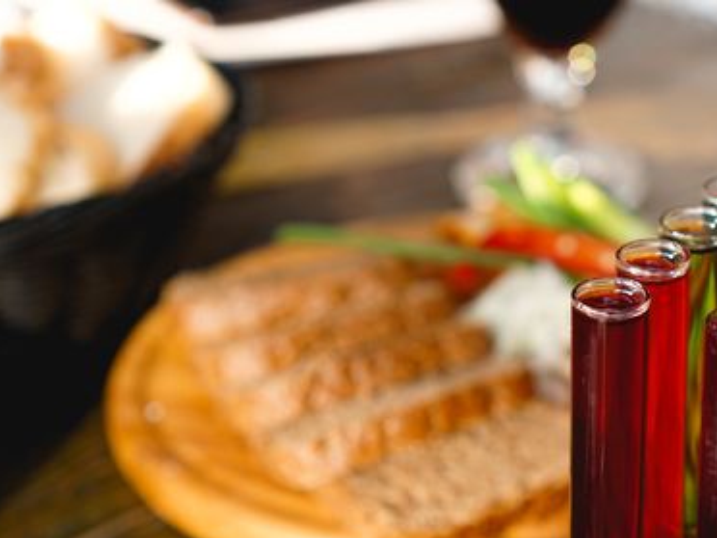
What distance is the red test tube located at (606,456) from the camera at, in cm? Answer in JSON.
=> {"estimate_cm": 54.0}
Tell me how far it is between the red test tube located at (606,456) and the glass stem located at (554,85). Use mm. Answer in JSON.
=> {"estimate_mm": 494}
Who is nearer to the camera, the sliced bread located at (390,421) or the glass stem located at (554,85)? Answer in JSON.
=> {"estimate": "sliced bread"}
